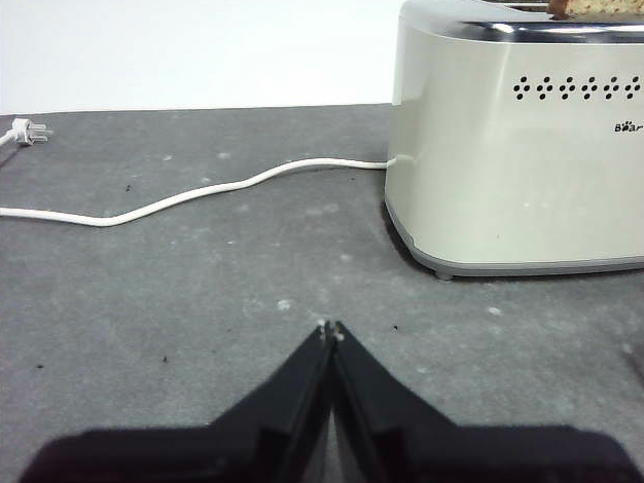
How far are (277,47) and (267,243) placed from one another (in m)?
0.423

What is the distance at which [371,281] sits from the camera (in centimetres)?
35.3

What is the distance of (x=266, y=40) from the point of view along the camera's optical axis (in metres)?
0.698

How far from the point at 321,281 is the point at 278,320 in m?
0.053

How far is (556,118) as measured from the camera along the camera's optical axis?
275mm

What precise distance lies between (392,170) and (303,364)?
31.8cm

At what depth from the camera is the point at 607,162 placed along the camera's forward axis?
11.53 inches

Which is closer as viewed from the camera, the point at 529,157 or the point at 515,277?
the point at 529,157

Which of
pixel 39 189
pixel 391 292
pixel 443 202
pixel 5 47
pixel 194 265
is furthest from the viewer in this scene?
pixel 5 47

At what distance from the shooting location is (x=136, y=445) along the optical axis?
5.5 cm

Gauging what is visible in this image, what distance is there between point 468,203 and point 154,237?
26.2 cm

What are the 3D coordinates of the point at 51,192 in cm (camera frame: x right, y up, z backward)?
(-27.3, 5.0, -48.1)

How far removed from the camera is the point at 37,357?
0.949 ft

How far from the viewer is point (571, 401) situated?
0.258 metres

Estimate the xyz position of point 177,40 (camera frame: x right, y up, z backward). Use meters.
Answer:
(-0.208, 0.290, -0.681)

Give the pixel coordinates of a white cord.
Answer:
(190, 196)

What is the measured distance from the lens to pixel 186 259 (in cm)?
37.9
